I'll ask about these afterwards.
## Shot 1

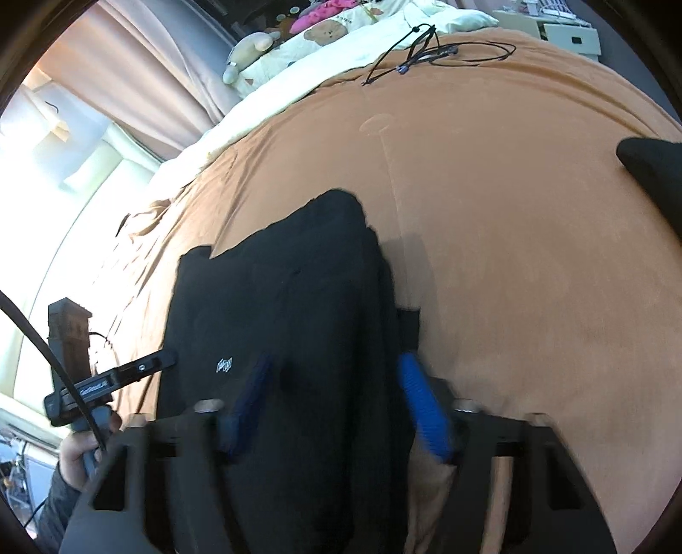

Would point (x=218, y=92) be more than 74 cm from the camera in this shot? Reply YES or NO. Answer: YES
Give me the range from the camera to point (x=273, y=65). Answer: 92.2 cm
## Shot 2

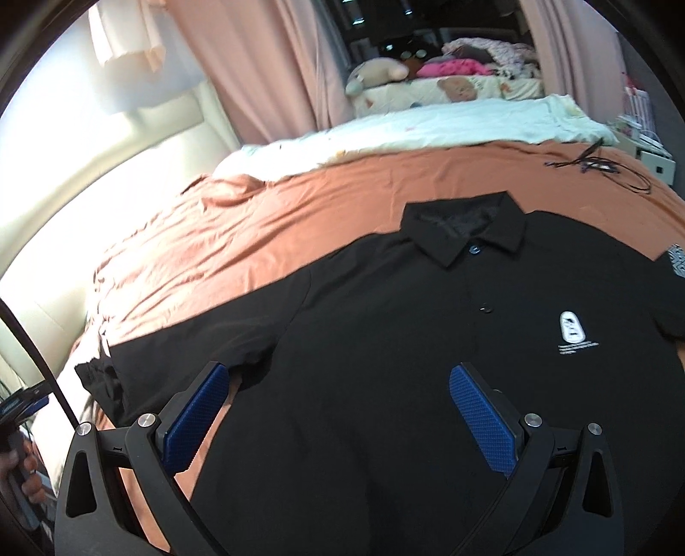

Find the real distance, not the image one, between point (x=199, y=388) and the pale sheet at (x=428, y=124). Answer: 104.8 cm
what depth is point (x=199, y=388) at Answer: 8.3 cm
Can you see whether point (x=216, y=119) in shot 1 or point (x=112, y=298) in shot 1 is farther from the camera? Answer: point (x=216, y=119) in shot 1
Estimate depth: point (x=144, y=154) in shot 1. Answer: 107.4 cm
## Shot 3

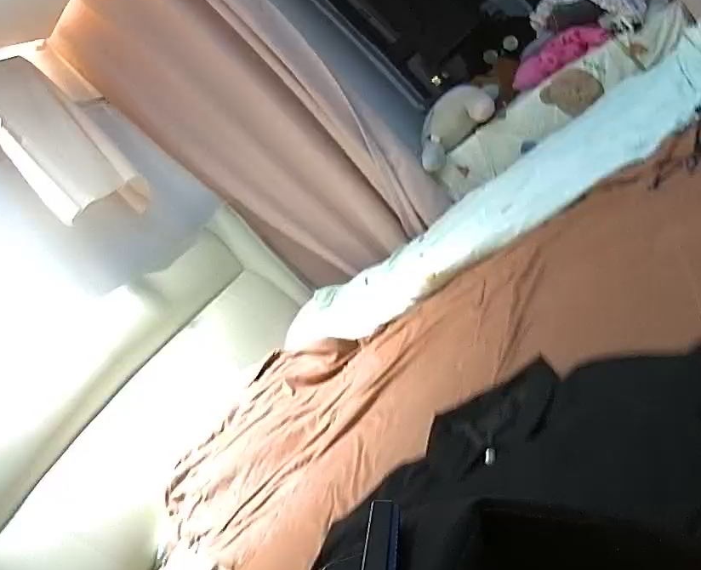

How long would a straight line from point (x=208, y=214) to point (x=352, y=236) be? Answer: 65.3 cm
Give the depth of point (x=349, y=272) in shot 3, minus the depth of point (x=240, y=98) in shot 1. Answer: 101.2 cm
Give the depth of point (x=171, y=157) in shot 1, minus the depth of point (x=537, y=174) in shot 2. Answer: 72.3 cm
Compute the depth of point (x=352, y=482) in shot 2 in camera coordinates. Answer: 17.8 cm
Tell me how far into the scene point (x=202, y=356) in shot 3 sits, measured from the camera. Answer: 178.1 cm
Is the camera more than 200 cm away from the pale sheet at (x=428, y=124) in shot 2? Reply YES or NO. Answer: NO
